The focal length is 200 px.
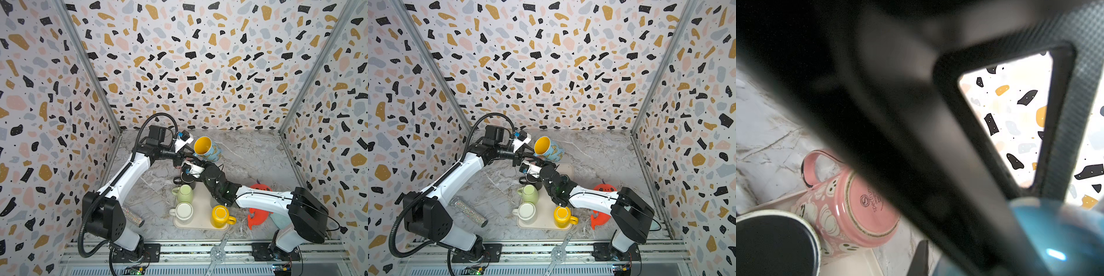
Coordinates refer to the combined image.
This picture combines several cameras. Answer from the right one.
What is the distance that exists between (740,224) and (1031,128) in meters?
0.515

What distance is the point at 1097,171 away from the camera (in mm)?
411

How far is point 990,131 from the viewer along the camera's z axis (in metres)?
0.508

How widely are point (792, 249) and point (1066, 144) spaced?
0.652 ft

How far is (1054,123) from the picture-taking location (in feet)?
0.200

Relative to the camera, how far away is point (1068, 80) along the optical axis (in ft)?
0.187

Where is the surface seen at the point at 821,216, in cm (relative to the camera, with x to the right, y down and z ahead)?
(-9.3, 7.0, 19.7)

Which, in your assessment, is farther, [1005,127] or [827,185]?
[1005,127]

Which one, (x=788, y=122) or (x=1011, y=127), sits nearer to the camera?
(x=788, y=122)

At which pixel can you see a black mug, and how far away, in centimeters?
(749,266), 14.5 centimeters

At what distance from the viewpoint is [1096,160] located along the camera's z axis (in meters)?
0.410

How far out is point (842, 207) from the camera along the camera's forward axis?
0.186 metres

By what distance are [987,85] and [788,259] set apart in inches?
18.98

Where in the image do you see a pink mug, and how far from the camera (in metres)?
[855, 205], 0.196 metres

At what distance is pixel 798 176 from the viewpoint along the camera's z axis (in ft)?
0.954

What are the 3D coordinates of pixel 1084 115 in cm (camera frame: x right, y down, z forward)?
(5.2, -0.7, 5.8)

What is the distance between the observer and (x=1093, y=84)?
2.20 inches

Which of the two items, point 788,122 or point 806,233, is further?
point 788,122

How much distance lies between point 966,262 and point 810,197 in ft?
0.731
